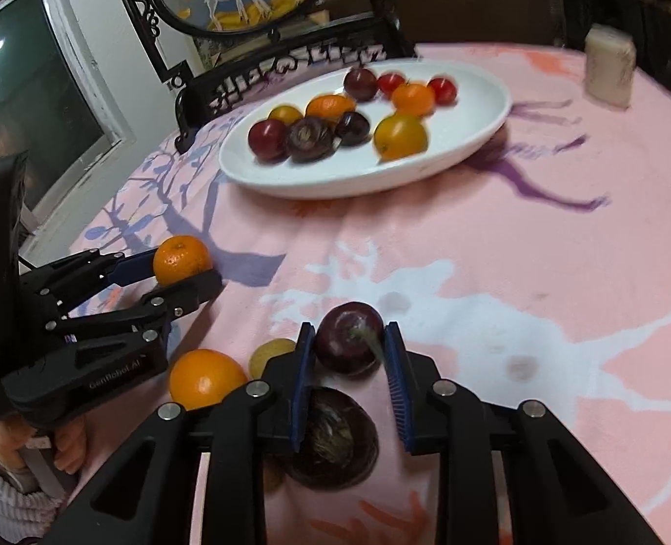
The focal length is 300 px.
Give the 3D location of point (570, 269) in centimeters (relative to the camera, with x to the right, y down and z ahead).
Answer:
(11.7, 0.0, 11.6)

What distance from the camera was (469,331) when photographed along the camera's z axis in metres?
0.120

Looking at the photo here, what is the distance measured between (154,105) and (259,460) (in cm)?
147.4

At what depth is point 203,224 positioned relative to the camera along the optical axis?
23.3cm

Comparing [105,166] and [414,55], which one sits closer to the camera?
[414,55]

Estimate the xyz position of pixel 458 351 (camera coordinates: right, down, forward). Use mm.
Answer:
(51, 34, 116)

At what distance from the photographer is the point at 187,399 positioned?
110mm

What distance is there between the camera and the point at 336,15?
2.716 ft

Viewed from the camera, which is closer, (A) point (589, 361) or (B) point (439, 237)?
(A) point (589, 361)

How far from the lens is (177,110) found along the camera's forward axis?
37.8 centimetres

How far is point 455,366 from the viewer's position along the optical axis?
0.113m

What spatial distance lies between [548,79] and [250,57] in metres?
0.422

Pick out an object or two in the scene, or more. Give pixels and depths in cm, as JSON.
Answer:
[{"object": "mandarin", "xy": [182, 260], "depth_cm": 16.6}, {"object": "wrinkled dark passion fruit", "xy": [333, 439], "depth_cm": 9.1}]

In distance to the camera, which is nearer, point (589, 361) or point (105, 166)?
point (589, 361)

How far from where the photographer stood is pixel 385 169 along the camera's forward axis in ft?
0.473

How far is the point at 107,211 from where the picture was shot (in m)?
0.364

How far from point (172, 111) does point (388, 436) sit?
59.48 inches

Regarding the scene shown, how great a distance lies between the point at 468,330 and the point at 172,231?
0.822 ft
